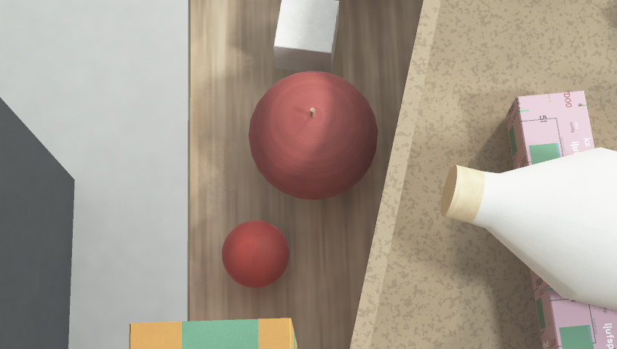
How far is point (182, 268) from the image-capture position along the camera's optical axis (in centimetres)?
155.3

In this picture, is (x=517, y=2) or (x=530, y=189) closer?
(x=530, y=189)

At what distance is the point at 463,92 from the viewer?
652 mm

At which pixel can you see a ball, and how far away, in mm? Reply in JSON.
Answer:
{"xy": [255, 254], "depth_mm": 582}

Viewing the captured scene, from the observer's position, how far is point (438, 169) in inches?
25.06

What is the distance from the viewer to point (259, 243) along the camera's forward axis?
22.97 inches

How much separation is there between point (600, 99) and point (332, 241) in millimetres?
207

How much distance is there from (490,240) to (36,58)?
1222mm

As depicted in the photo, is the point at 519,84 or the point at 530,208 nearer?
the point at 530,208

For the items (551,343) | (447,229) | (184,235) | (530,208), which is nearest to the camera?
(530,208)

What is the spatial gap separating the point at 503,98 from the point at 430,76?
5.2cm

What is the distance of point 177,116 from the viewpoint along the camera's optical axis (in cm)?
162.8

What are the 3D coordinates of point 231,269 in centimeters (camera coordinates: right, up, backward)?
(-4.7, -5.9, -58.9)

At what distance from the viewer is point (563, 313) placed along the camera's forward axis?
57.0cm

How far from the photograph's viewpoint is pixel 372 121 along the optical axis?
23.29 inches

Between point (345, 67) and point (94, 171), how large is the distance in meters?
1.02

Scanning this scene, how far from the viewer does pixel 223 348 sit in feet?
1.37

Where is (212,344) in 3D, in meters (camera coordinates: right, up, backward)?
(-0.042, -0.074, -0.417)
